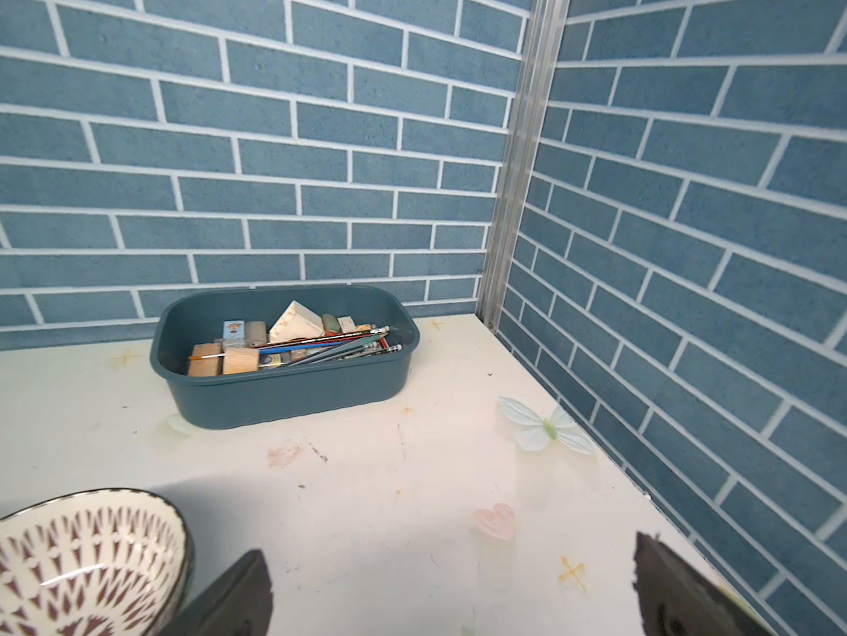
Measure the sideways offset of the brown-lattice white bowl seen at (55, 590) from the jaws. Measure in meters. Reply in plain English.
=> Laterally, the brown-lattice white bowl seen at (55, 590) lies away from the gripper tips by 0.213 meters left.
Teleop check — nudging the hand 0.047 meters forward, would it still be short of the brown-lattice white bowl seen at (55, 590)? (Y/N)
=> Y.
